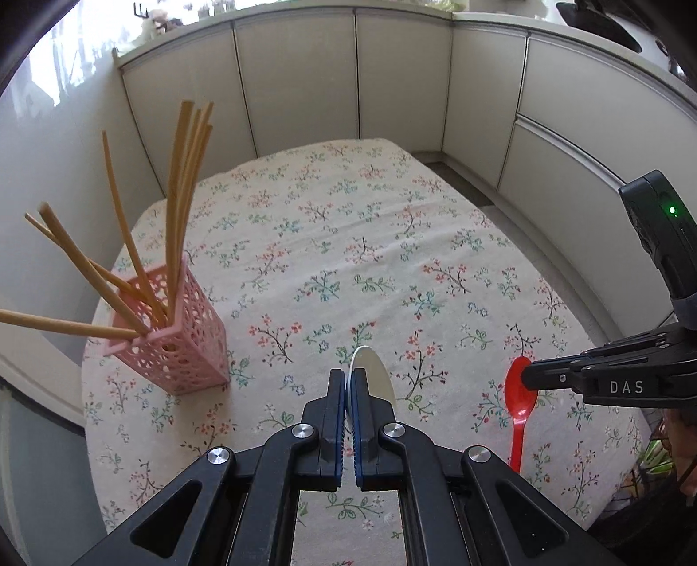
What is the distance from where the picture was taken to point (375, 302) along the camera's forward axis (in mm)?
283

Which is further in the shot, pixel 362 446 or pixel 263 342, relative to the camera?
pixel 263 342

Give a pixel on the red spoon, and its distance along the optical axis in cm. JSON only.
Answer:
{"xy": [519, 406], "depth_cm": 15.8}

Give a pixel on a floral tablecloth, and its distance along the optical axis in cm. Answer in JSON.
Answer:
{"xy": [347, 261], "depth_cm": 32.7}

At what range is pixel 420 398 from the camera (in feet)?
0.708

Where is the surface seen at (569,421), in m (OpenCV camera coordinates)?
(0.223, 0.132, 0.180)

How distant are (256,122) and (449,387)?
3.252 ft

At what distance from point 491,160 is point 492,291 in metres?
0.843

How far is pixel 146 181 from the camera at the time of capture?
0.728m

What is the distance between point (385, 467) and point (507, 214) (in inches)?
43.12

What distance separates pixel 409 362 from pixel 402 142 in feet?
3.577

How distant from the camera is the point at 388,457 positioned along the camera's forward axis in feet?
0.225

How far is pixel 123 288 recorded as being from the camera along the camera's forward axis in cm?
17.5

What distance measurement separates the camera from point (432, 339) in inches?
9.97

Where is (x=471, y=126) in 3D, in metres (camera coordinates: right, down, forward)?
(0.487, -0.640, 0.887)

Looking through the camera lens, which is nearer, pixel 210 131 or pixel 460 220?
pixel 210 131

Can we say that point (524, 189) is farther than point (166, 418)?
Yes

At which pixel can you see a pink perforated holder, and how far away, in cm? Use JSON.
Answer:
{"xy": [172, 339], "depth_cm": 15.6}

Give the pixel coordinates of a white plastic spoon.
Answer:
(373, 374)

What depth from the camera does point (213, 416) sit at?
20.5cm

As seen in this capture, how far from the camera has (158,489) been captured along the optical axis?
0.490 feet
